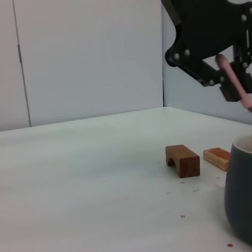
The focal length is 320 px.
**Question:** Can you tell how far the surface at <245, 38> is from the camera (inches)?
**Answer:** 12.4 in.

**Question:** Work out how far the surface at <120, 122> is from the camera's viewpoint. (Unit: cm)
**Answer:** 82.6 cm.

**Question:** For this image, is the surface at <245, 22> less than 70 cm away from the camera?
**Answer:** Yes.

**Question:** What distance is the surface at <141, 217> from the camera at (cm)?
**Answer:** 35.1 cm.

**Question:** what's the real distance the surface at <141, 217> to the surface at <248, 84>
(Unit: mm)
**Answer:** 178 mm.

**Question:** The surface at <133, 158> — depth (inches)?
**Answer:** 21.2 in.

